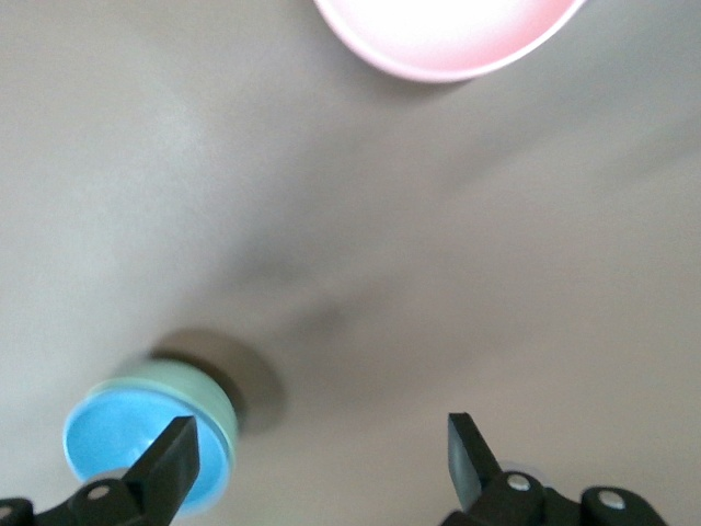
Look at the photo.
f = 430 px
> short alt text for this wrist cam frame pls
Gripper over blue-and-mint cup, pink dish nearby
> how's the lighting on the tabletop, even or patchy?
Patchy, with soft shadows
> How far does the camera sit from the spot at (22, 462), in inches? Reply in plain English.
Somewhere near 17.4 in.
> Which object has the greater depth, the green bowl at (225, 411) or the spot at (584, 196)? Reply in plain English.
That would be the green bowl at (225, 411).
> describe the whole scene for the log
Two black gripper fingers reach in from the bottom over a plain greyish surface. The left one overlaps a round cup-like container that is blue inside and mint green outside. A round pink dish is cut off by the top edge, and the rest of the surface is empty.
